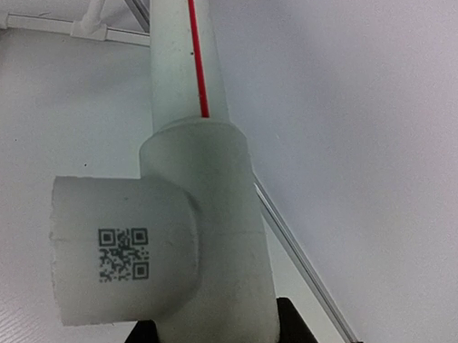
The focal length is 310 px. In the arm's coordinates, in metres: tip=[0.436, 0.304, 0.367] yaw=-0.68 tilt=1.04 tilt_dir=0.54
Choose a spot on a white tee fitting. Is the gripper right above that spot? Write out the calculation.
White tee fitting: pixel (202, 235)
Spot straight below the gripper: (92, 300)
Error right in the image ≈ -0.024 m (measured in the arm's xy plane; from this camera angle, the point appears right of the landing spot)
Error up in the image ≈ 0.018 m
Image right, in the arm's axes = (cos(yaw), sin(yaw)) = (cos(-0.68), sin(-0.68)) = (0.778, -0.629)
Image up, in the arm's axes = (-sin(yaw), cos(yaw)) = (0.629, 0.778)
Move = error right × image right + error up × image up = -0.024 × (0.778, -0.629) + 0.018 × (0.629, 0.778) = (-0.007, 0.029) m
Target = tip + move = (0.436, 0.304) + (-0.007, 0.029) = (0.429, 0.333) m
Distance to move = √((-0.007)² + 0.029²) = 0.030 m
Lined up (within 0.02 m)? 0.030 ≥ 0.02, so no
